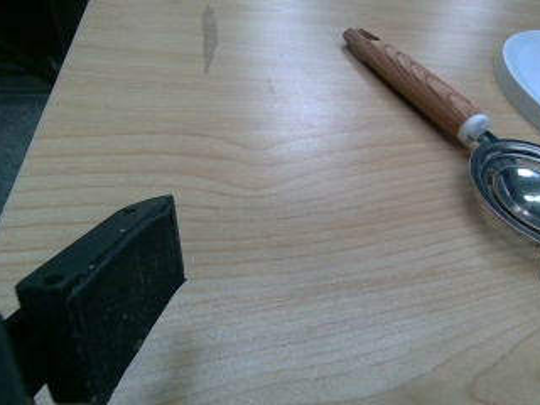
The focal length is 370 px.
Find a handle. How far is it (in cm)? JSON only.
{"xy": [446, 107], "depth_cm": 19.6}
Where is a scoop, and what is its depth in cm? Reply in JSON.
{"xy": [523, 174], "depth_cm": 17.5}
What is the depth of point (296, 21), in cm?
27.1
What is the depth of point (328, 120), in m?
0.20
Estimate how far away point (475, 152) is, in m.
0.18
